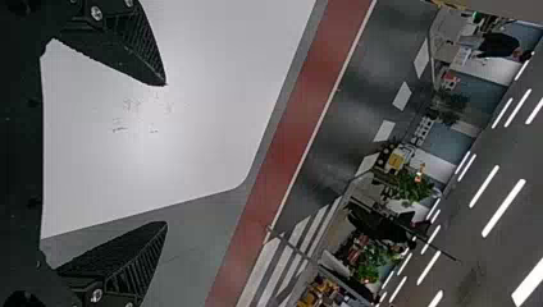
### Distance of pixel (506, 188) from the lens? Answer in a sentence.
Looking through the camera, pixel (506, 188) is about 5.54 m away.

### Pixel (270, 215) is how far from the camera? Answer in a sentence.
The camera sees pixel (270, 215) at a depth of 3.29 m.

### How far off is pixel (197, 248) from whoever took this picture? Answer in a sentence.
From the lens, pixel (197, 248) is about 2.27 m away.

